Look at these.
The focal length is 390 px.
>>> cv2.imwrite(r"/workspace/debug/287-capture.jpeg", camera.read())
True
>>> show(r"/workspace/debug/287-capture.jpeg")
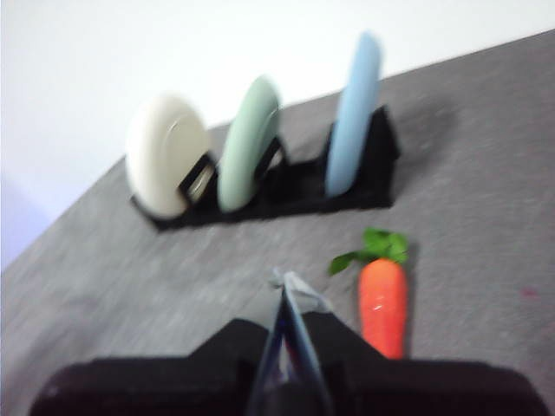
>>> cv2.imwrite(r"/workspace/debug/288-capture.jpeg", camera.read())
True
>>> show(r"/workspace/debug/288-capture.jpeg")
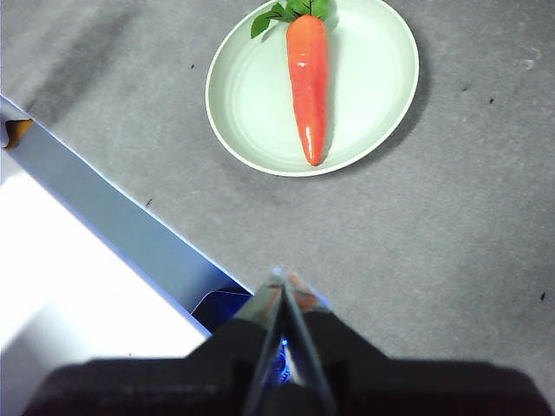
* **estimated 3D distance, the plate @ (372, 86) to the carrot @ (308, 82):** 2.4 in
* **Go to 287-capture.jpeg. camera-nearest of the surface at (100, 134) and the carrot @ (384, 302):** the carrot @ (384, 302)
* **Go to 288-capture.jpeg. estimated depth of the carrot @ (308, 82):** 14.0 in
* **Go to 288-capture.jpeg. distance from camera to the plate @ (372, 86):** 14.5 in
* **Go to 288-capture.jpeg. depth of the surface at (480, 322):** 11.4 in
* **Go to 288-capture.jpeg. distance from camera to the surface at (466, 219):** 12.4 in
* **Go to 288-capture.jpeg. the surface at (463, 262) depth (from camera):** 12.0 in
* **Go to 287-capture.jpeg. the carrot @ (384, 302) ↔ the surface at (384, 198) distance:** 6.5 in
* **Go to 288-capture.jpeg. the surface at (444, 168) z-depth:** 13.0 in
